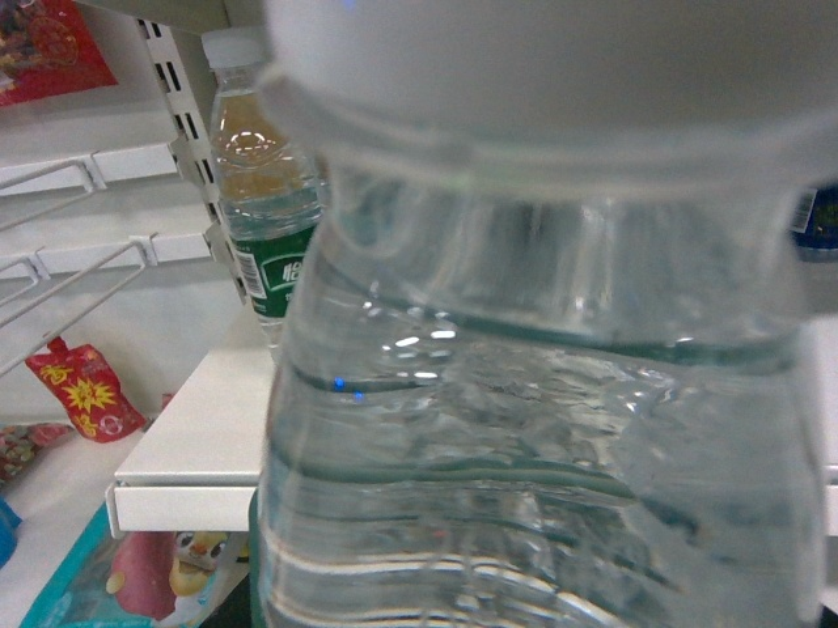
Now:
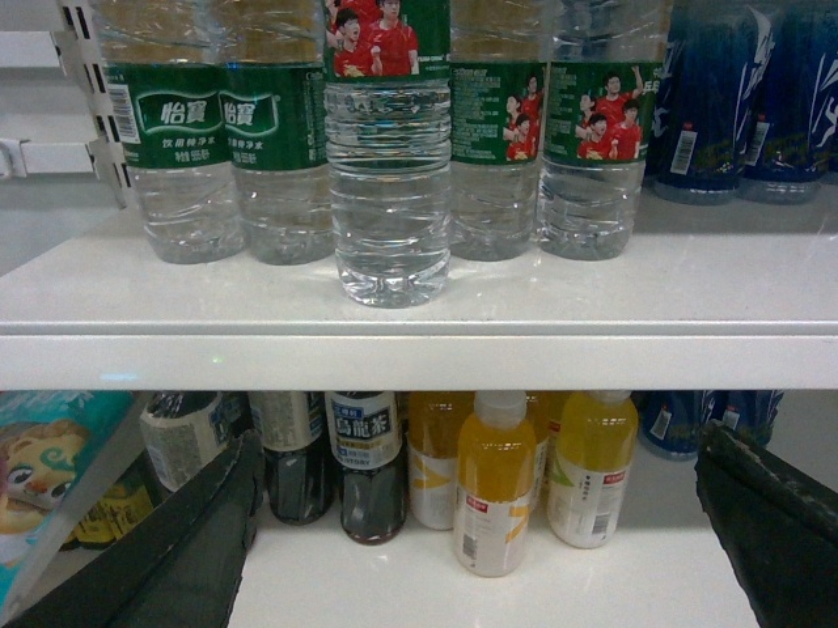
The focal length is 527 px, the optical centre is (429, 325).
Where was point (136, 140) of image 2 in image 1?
[263, 296]
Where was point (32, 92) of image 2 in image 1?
[155, 191]
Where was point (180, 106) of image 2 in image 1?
[297, 265]
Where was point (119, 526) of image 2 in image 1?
hidden
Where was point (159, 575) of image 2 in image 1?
on the gripper
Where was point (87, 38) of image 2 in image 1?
[195, 138]
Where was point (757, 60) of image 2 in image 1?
out of view
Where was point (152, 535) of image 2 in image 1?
on the gripper
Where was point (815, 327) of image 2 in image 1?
out of view
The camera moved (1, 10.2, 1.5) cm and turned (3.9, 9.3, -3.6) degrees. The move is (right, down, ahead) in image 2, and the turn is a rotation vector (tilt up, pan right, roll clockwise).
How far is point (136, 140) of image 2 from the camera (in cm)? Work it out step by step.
Match in image 1: (263, 296)
Lens distortion: small
Corrected for the turn = (263, 296) rotated by (-3.9, -9.3, 3.6) degrees = (165, 317)
Shift in y = 317 − 140 = 177 px
Pixels from centre = 317 − 325 = -8 px
Depth = (focal length × move down − pixels from centre × move ahead) / shift = (527 × 10.2 − (-8) × 1.5) / 177 = (5375.4 − (-12)) / 177 = 5387.4 / 177 = 30.4 cm
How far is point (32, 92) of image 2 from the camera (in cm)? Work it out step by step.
Match in image 1: (155, 191)
Lens distortion: small
Corrected for the turn = (155, 191) rotated by (-3.9, -9.3, 3.6) degrees = (50, 196)
Shift in y = 196 − 92 = 104 px
Pixels from centre = 196 − 325 = -129 px
Depth = (focal length × move down − pixels from centre × move ahead) / shift = (527 × 10.2 − (-129) × 1.5) / 104 = (5375.4 − (-193.5)) / 104 = 5568.9 / 104 = 53.5 cm
